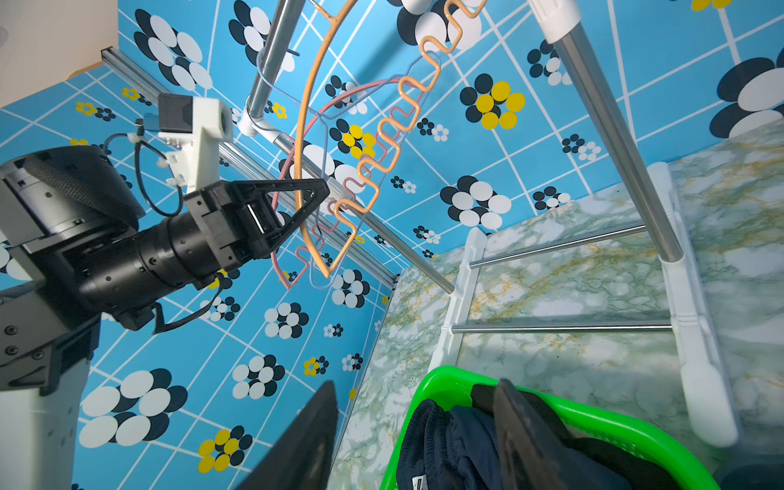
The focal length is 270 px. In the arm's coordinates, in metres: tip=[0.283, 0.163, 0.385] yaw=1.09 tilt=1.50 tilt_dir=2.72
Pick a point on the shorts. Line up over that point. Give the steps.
Shorts: pixel (450, 441)
Going straight down, the gripper lands: below the image
Gap right in the image: about -0.160 m
Gap up in the image: about 0.117 m
Image right, in the arm's axes = (cos(yaw), sin(yaw)) = (cos(1.09), sin(1.09)) = (0.462, 0.887)
Image up, in the arm's axes = (-sin(yaw), cos(yaw)) = (-0.887, 0.462)
Move = gap right * image right + gap up * image up = -0.160 * (0.462, 0.887) + 0.117 * (-0.887, 0.462) = (-0.178, -0.088) m
Target = tip + move = (0.283, 0.163) + (-0.178, -0.088) = (0.105, 0.075) m
Distance to move = sqrt((-0.178)^2 + (-0.088)^2) = 0.199 m
Already lined up (within 0.02 m)? 0.199 >= 0.02, so no
